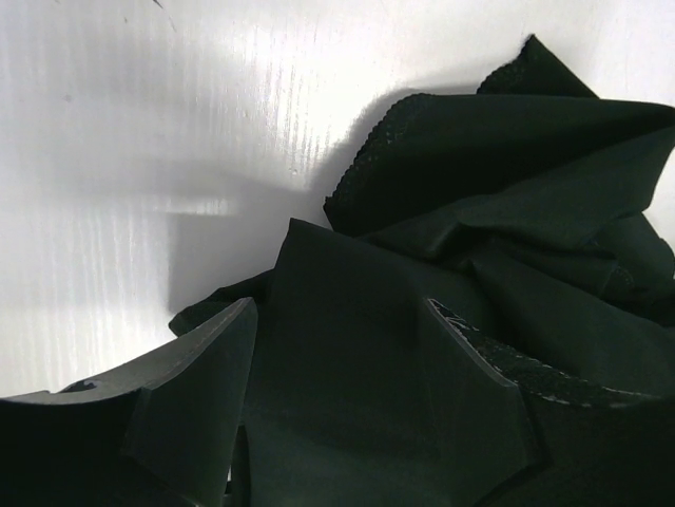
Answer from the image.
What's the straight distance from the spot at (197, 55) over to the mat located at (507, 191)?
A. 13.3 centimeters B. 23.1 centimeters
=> A
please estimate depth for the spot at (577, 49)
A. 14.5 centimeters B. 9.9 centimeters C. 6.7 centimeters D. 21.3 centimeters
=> D
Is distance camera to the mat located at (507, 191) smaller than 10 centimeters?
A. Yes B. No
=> B
